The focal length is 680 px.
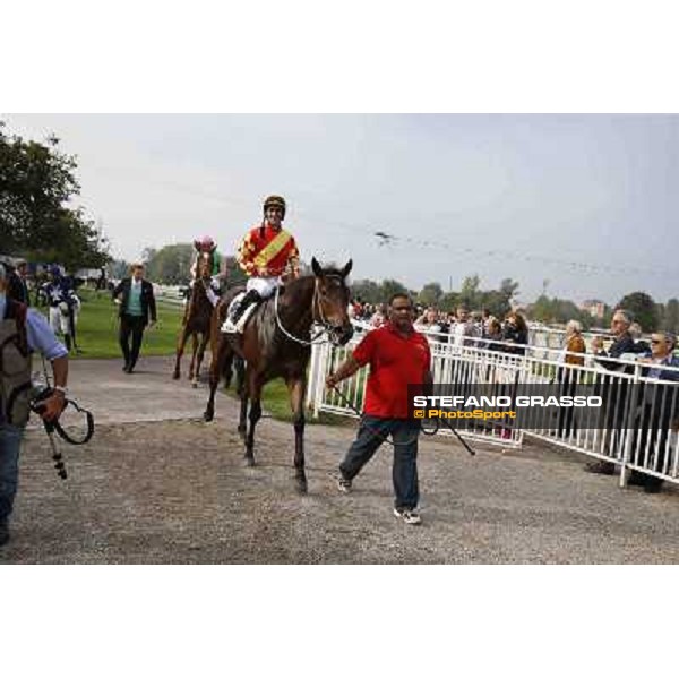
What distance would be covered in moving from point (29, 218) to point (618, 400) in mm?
5806

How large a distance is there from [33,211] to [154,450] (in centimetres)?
235

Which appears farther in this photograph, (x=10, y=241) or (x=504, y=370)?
(x=504, y=370)

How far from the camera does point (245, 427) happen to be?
7.11 meters

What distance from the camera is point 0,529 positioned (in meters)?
4.11

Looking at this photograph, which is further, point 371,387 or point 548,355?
point 548,355

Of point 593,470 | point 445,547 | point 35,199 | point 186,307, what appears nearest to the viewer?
point 445,547

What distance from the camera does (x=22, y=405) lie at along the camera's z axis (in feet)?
13.3

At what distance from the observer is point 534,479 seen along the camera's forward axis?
6883mm

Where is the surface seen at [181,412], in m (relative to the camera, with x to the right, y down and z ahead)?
(-1.85, 0.86, 8.01)

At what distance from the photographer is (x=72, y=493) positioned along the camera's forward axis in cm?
502

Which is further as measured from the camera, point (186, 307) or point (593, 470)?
point (186, 307)

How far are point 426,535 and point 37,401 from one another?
2747 millimetres

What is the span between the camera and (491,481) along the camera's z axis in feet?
21.6

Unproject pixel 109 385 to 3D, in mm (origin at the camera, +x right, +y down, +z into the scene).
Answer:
(-2842, 566, 8414)

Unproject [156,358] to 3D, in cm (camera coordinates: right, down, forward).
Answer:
(-284, 29, 1059)

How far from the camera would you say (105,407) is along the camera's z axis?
7.62 m

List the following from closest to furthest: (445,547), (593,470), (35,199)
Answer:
(445,547)
(35,199)
(593,470)

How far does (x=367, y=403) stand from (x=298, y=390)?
38.7 inches

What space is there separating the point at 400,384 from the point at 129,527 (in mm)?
2123

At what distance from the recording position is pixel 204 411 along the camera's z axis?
8.18 meters

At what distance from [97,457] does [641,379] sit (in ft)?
17.1

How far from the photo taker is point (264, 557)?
4.21 m
